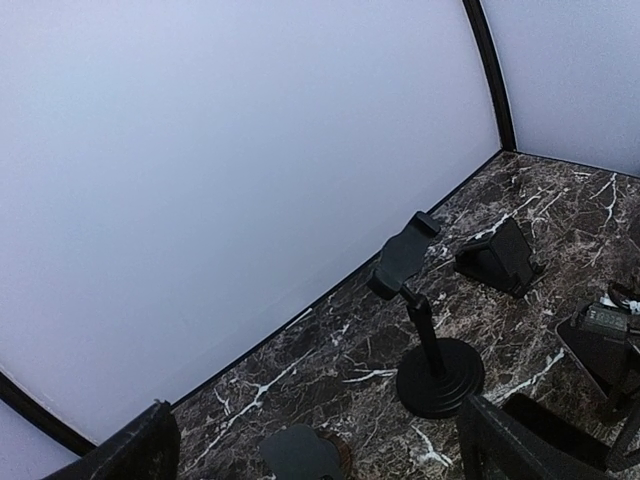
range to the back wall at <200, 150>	0.469 meters.
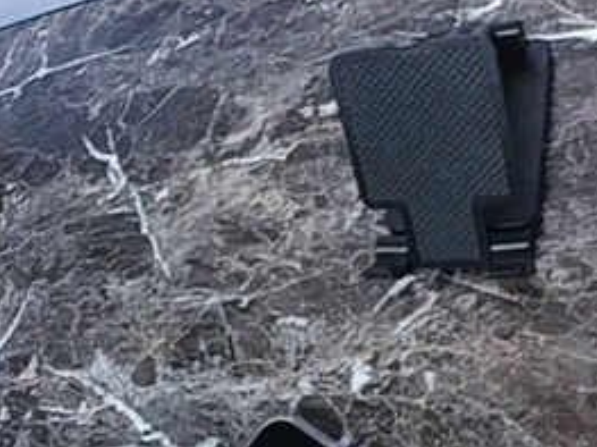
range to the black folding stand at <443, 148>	0.301 meters.
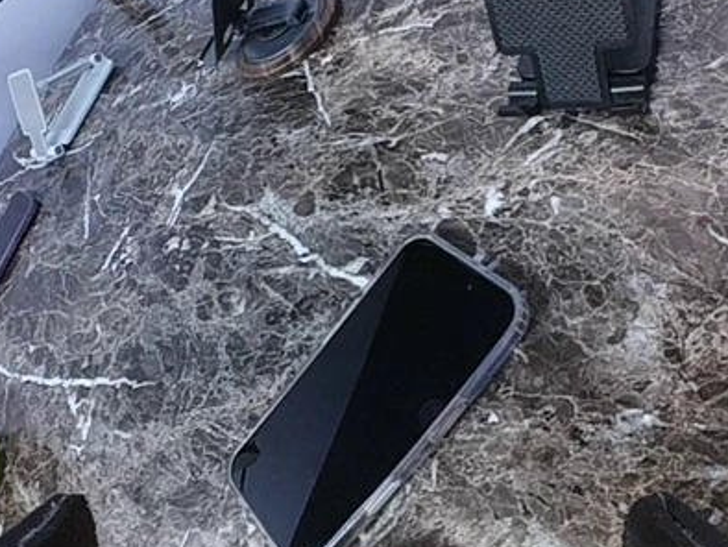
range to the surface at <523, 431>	0.232 meters.
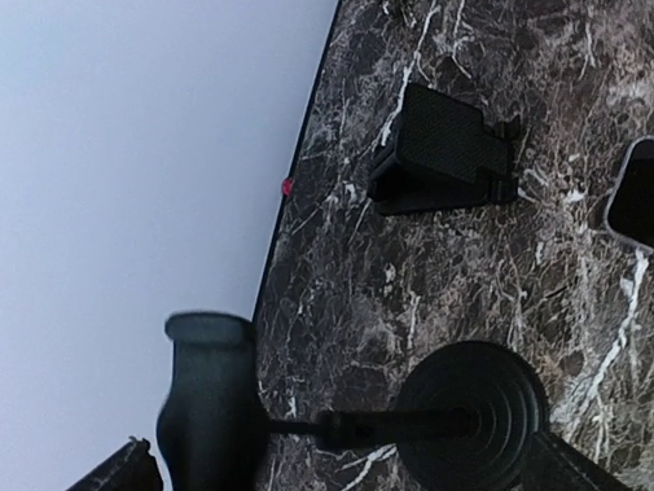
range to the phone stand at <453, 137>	0.304 meters.
